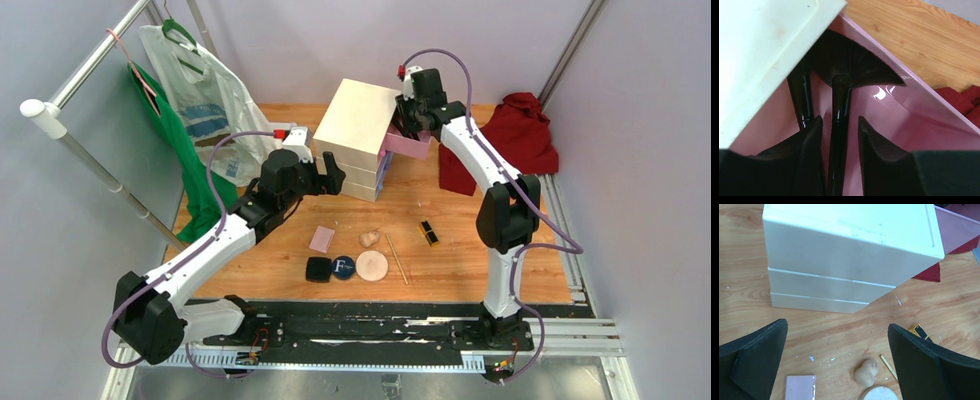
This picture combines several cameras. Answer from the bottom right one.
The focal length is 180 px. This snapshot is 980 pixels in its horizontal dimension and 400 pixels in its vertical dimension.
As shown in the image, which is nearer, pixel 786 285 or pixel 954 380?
pixel 954 380

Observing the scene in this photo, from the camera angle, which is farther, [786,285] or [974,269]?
[974,269]

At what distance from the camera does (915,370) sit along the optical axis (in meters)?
0.099

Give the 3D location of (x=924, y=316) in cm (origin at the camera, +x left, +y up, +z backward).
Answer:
(-19.3, -3.6, -46.6)

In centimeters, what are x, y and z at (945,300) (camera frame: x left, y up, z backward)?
(-26.9, 0.5, -51.2)

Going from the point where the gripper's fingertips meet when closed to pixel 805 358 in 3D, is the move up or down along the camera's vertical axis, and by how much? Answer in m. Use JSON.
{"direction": "down", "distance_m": 0.086}

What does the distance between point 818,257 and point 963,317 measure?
502 mm

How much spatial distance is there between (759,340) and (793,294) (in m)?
0.178

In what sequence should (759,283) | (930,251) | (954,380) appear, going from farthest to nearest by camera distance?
(759,283)
(930,251)
(954,380)

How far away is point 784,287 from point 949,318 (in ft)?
1.469

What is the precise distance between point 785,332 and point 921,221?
17.2cm

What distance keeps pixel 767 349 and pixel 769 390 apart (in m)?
0.028

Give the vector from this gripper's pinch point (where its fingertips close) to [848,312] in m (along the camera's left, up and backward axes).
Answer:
(-0.008, -0.002, -0.230)

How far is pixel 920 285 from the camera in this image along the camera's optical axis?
1.620 ft

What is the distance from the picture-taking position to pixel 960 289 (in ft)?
1.800

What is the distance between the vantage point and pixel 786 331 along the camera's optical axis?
0.491ft

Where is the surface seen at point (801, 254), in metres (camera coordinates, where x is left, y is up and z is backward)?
(0.045, 0.045, -0.164)

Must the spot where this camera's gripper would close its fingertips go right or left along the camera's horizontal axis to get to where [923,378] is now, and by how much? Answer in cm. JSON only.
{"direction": "right", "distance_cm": 4.8}

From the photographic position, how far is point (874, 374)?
0.336 meters

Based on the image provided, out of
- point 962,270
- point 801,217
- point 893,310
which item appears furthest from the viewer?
point 962,270

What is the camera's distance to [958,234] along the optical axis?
0.858 feet

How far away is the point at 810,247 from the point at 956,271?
557 millimetres

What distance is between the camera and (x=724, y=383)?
0.211ft

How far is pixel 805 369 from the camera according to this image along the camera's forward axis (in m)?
0.322

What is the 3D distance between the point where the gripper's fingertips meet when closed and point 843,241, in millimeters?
72

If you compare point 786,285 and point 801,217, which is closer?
point 801,217

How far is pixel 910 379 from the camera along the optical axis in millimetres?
105
